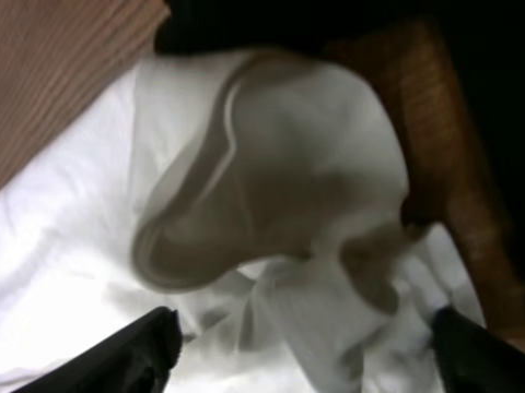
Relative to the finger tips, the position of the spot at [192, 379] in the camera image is lower.
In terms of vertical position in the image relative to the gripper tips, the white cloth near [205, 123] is further up.
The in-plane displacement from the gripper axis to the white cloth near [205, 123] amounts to 2.6 centimeters to the left and 5.0 centimeters up.
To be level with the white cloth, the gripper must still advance 1.9 centimeters.
